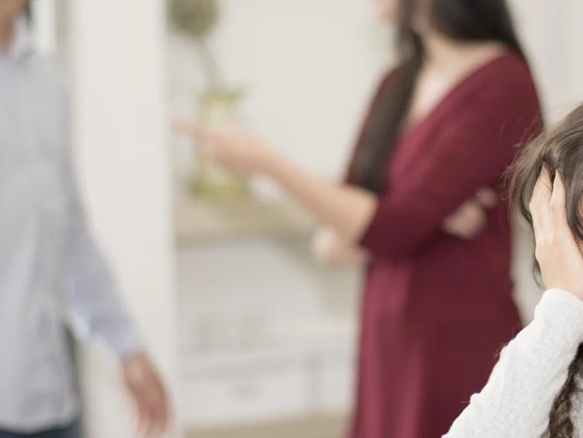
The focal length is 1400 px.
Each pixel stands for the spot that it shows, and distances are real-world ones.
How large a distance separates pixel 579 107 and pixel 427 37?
0.80 meters

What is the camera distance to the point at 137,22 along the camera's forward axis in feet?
10.4

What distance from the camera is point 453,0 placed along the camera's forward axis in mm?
2102

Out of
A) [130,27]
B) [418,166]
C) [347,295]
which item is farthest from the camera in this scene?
[347,295]

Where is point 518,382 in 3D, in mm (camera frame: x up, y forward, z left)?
(-153, 1301, -212)

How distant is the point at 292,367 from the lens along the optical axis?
3420mm

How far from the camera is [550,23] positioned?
3.90 m

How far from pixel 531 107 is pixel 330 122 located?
1.66 meters

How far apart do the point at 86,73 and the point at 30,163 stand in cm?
94

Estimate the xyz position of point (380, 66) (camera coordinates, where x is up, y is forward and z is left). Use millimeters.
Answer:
(410, 3777, -240)

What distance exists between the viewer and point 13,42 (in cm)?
228

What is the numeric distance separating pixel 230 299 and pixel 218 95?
58 centimetres

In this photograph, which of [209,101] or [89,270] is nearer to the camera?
[89,270]

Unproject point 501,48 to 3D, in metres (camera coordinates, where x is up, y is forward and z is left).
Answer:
(0.26, 2.15, -0.32)

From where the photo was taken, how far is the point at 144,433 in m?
2.48

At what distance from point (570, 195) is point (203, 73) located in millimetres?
2335

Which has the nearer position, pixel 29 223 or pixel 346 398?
pixel 29 223

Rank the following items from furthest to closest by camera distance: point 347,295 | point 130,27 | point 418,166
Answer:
point 347,295 → point 130,27 → point 418,166

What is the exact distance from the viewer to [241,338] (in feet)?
11.5

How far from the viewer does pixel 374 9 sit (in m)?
3.75

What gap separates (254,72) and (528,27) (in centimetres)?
81

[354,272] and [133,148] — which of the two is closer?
[133,148]

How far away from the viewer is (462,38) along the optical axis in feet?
6.99
